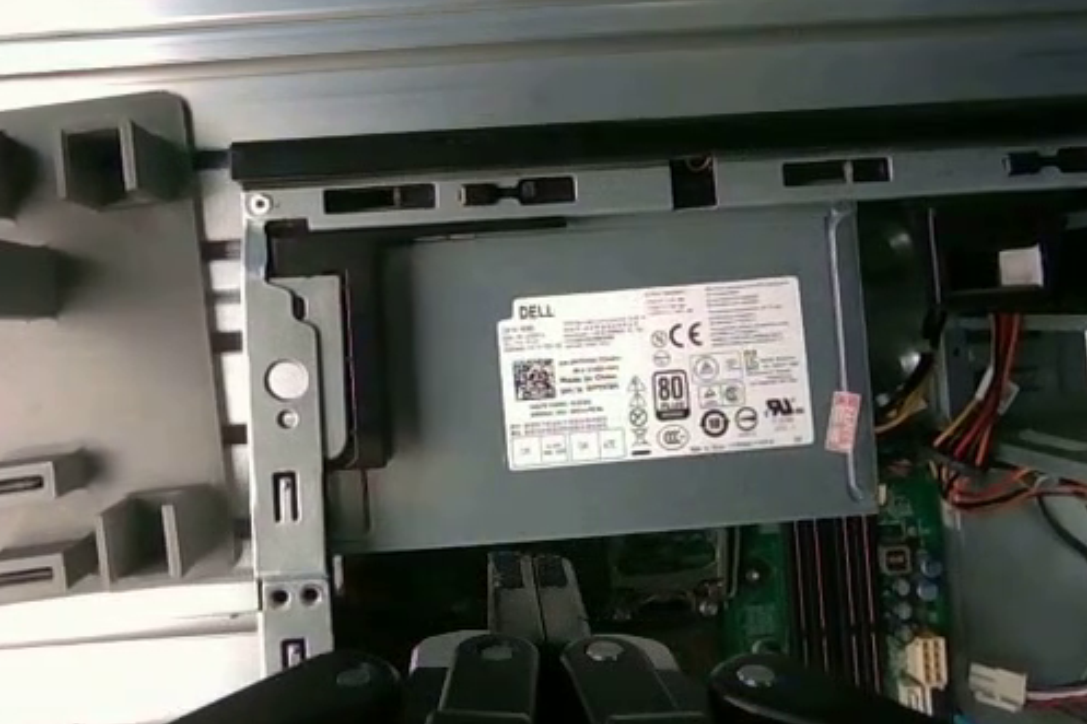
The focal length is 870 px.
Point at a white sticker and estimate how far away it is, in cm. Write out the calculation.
Pixel: (639, 372)
Endpoints: (504, 385), (806, 360)
Size in pixels = sqrt((806 - 504)^2 + (385 - 360)^2) = 303 px
Physical size: about 7.7 cm
Distance from the camera = focal length * physical size / size in pixels = 870 * 7.7 / 303 = 22.1 cm
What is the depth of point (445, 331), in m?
0.215
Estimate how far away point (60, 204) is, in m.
0.363
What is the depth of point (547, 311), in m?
0.216
